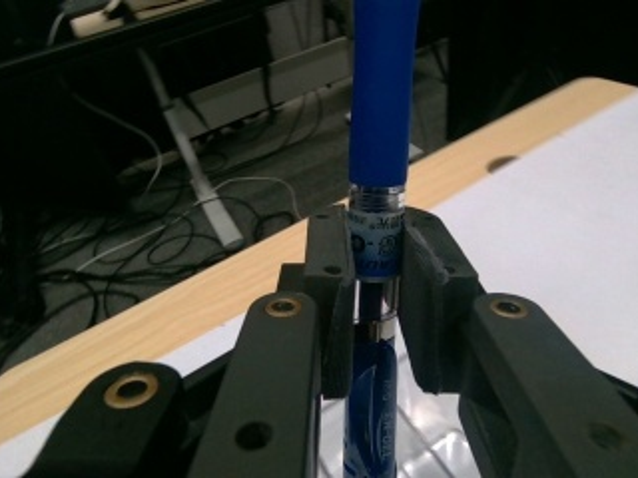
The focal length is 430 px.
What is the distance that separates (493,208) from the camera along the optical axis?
39.2 cm

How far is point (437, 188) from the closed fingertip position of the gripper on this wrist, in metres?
0.366

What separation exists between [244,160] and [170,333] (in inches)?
59.04

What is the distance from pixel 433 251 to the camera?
0.086 meters

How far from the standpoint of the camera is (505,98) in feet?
4.396

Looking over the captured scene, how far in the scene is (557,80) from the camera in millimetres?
1256

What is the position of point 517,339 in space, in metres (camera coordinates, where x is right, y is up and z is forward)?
(0.030, -0.015, 0.064)

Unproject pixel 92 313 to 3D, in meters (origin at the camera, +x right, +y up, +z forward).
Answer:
(-0.674, -0.223, 1.324)

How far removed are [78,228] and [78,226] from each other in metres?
0.014

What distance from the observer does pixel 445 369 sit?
8.0 cm

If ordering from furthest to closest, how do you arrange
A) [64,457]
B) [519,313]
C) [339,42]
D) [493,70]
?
1. [339,42]
2. [493,70]
3. [519,313]
4. [64,457]

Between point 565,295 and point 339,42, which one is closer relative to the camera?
point 565,295

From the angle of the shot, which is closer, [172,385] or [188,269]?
[172,385]

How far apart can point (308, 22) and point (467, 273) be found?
1.797m

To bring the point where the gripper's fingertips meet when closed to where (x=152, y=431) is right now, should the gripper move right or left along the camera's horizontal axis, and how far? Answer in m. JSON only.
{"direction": "left", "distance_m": 0.036}

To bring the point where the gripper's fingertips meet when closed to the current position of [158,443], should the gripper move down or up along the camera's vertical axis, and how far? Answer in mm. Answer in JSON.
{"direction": "down", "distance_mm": 18}

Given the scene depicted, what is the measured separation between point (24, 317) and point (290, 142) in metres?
1.121

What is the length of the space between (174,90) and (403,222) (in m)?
1.560

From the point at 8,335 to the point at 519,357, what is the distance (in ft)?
5.230

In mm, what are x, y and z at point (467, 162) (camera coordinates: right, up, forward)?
(168, 87, 480)

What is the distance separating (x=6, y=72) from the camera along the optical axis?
2.669ft

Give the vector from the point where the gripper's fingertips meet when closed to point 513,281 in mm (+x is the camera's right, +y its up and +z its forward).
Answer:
(135, -26, 214)

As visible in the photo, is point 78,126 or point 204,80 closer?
point 78,126

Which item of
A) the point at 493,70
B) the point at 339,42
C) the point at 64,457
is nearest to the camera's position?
the point at 64,457

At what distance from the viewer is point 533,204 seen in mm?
386

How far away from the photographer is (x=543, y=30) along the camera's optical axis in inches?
45.89

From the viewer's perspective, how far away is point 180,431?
0.204 ft
